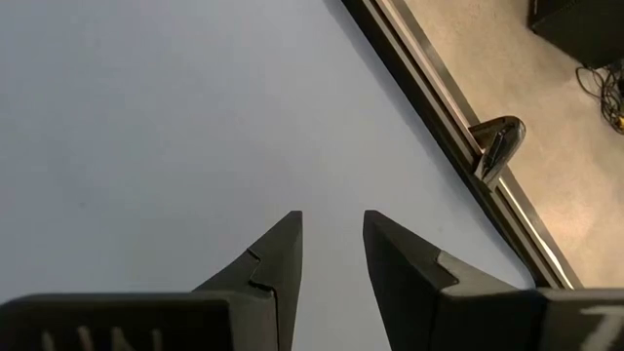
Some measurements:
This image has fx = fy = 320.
Q: Determine if the thin metal rail at (419, 83) is positioned left of the end effector. True or false?
A: False
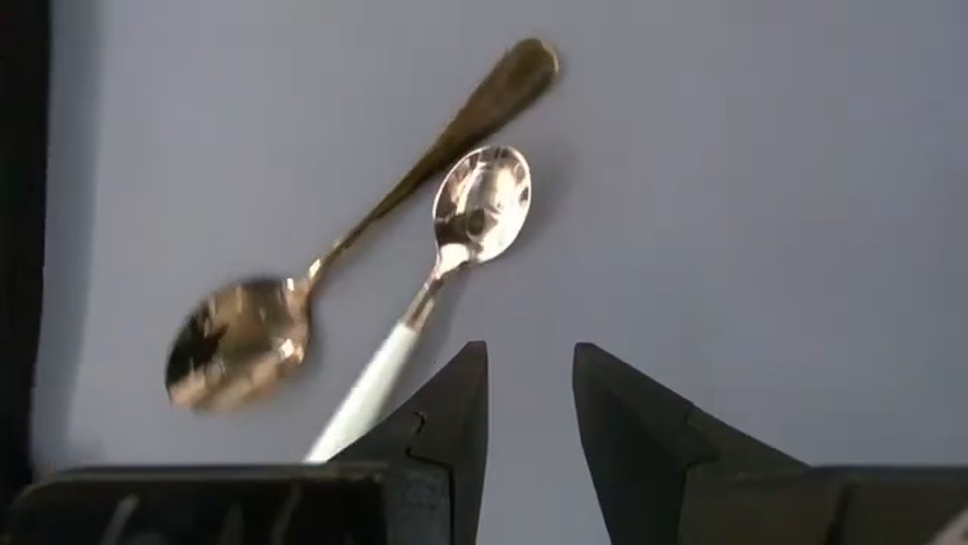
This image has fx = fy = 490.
Q: Determine if the all-metal spoon at (327, 265) is positioned left of the end effector. True or false?
A: True
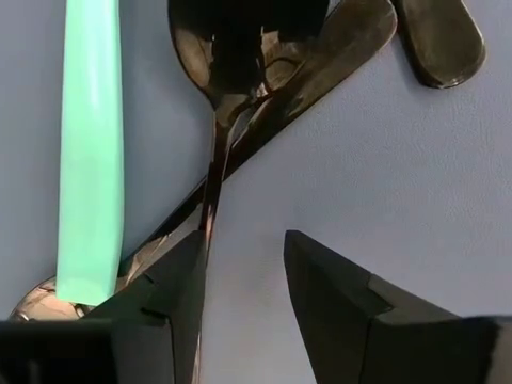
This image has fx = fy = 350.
Q: Determine if the dark spoon at (221, 127) is positioned left of the end effector. True or false?
A: True
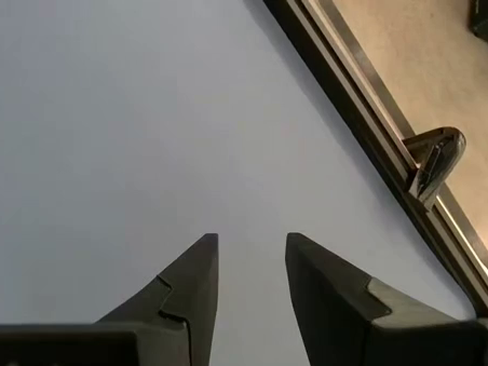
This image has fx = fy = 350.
Q: Determine if the metal clamp at (434, 162) is positioned left of the end effector. True or false?
A: False
